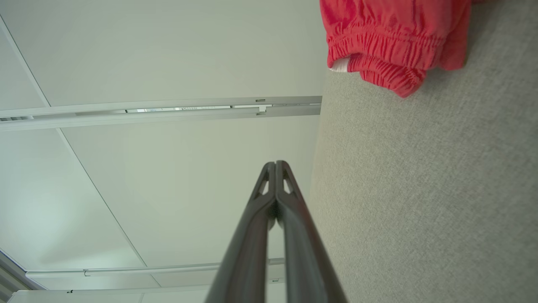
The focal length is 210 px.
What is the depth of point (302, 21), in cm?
62.1
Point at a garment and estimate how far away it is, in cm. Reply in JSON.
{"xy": [395, 38], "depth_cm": 12.2}
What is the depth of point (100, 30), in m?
0.580
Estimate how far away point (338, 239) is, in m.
0.335
